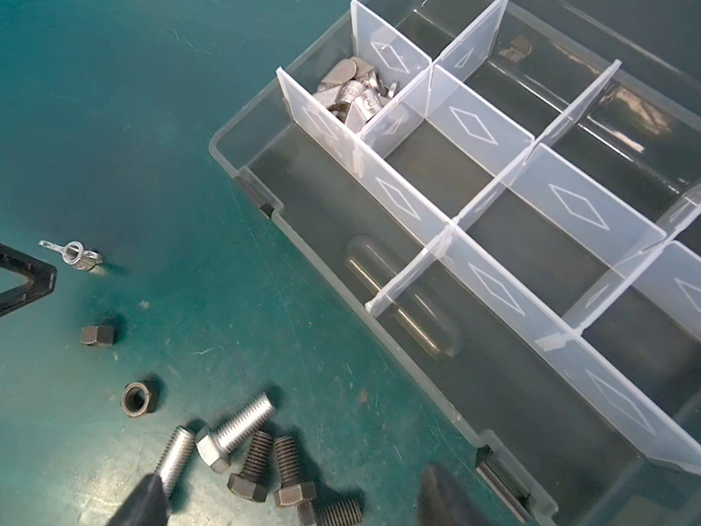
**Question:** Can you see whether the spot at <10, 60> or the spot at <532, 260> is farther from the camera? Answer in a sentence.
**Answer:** The spot at <10, 60> is further away.

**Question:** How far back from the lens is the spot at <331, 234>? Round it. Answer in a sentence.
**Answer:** I'd estimate 0.29 metres.

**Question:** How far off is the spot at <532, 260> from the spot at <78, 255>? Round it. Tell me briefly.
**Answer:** Approximately 0.31 metres.

